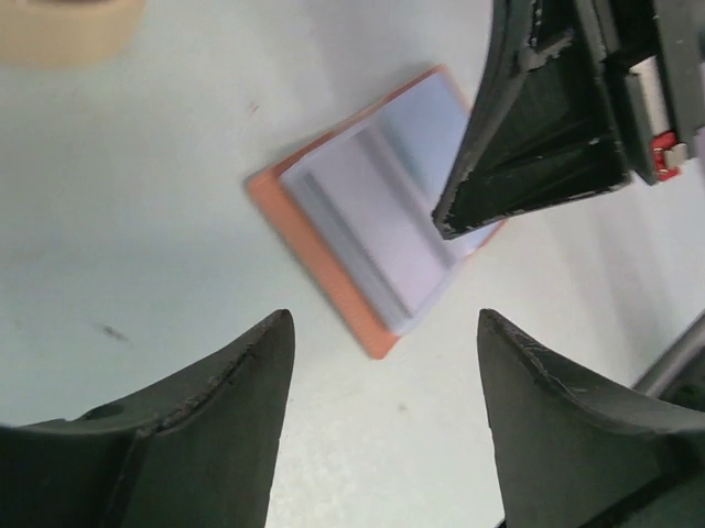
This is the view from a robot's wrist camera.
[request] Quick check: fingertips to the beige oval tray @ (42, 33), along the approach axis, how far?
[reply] ~7.1cm
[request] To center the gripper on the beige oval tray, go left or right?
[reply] left
